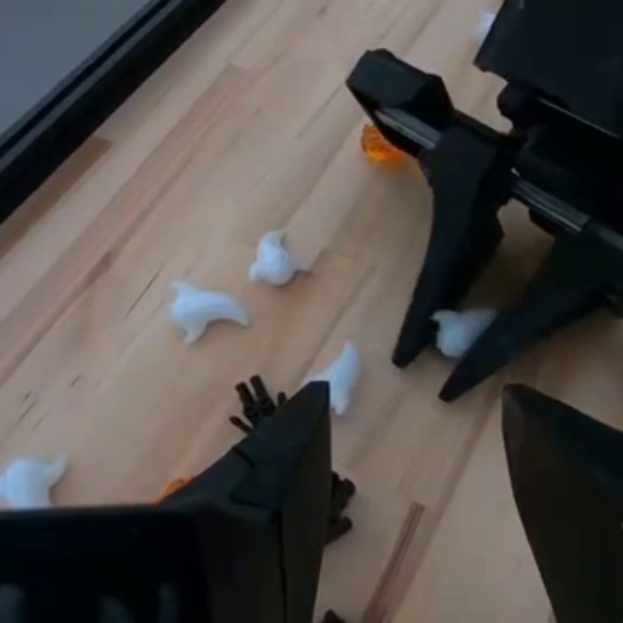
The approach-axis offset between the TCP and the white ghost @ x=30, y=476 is 0.076 m.
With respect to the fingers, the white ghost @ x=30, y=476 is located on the left.
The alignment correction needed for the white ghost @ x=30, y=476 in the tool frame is 0.143 m left and 0.071 m down.
